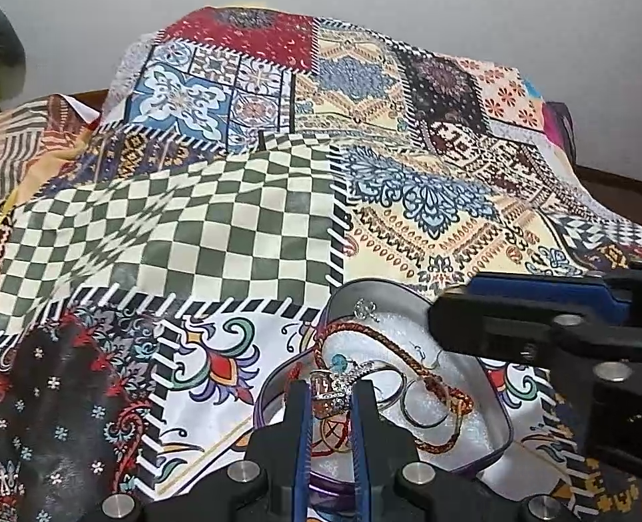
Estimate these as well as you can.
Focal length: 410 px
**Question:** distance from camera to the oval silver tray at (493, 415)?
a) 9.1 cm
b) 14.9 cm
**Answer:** b

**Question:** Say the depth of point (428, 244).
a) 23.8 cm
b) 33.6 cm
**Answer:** a

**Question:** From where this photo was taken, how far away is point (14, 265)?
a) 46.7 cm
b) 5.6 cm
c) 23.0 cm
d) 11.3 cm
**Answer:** c

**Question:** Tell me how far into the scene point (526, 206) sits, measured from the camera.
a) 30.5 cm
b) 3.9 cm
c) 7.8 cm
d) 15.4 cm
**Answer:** a

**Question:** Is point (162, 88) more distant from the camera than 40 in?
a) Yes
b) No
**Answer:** b

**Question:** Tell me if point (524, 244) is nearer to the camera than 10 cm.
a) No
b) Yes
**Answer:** a

